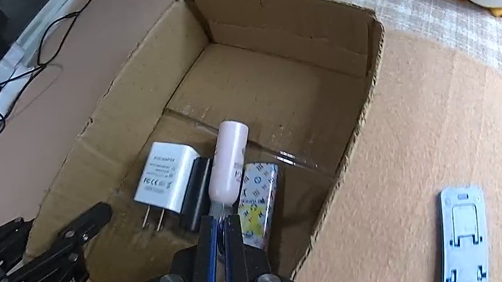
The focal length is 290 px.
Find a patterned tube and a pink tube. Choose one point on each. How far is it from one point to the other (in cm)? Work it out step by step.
Patterned tube: pixel (258, 199), depth ≈ 18.1 cm
Pink tube: pixel (229, 168), depth ≈ 18.9 cm
Difference in the image plane ≈ 2.7 cm
Depth difference = 18.9 - 18.1 = 0.8 cm
Straight-line distance = √(difference in the image plane² + depth difference²) = √(2.7² + 0.8²) = 2.8 cm
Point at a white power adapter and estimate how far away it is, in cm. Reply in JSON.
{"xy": [164, 182], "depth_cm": 19.8}
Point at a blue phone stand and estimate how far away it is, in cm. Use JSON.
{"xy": [462, 244], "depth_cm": 13.0}
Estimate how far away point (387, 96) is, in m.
0.193
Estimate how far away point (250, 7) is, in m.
0.206
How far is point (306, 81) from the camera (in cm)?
21.3
